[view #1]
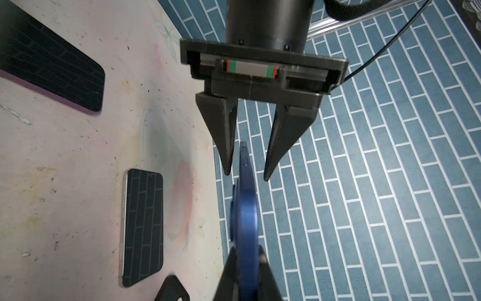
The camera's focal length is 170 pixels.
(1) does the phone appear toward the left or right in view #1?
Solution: left
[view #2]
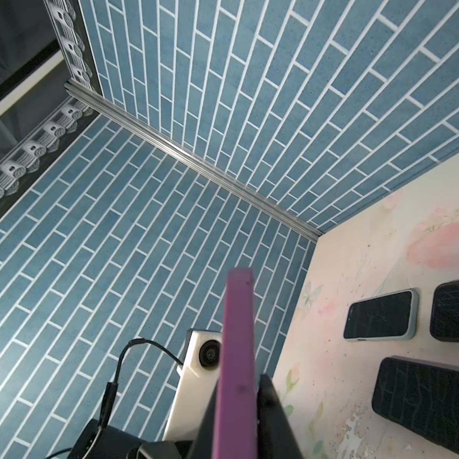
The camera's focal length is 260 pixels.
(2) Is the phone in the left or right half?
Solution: right
